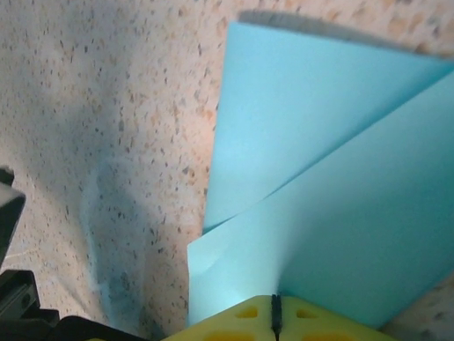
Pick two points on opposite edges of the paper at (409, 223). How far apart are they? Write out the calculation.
Physical span ≈ 3.1 cm
Edges: (354, 139), (443, 274)
Span in pixels = √((443 − 354)² + (274 − 139)²) = 162 px
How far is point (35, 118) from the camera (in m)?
0.20
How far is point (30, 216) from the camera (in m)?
0.24
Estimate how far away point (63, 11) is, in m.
0.15
